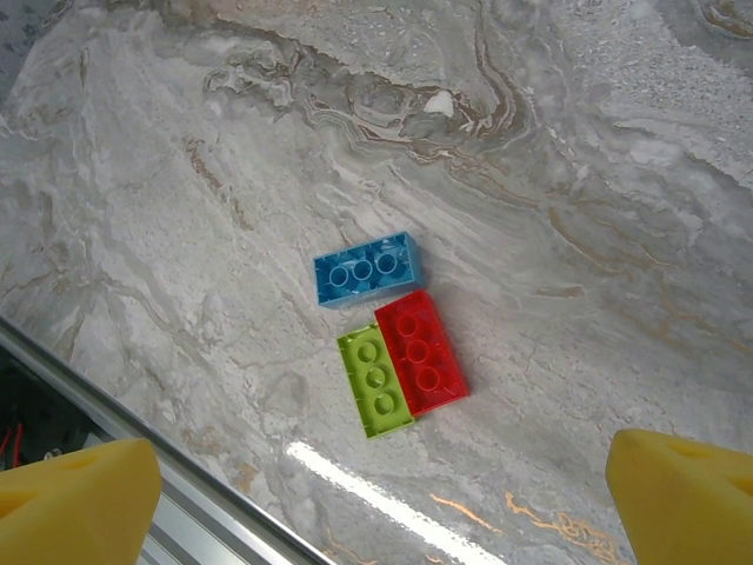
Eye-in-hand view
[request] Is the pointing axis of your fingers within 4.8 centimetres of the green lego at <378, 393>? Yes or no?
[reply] No.
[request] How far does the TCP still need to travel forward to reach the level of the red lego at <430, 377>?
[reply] 5.4 inches.
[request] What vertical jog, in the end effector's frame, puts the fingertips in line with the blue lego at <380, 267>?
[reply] 1.5 inches down.
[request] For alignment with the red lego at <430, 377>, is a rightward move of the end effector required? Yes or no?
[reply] Yes.
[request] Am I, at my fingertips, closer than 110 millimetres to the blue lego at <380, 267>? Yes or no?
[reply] No.
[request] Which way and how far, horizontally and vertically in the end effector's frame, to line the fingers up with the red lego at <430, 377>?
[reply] 1.1 inches right, 3.3 inches down.
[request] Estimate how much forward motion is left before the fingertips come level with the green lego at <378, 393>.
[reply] 5.7 inches.
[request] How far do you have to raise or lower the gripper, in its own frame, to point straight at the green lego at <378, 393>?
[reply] 4.0 inches down.
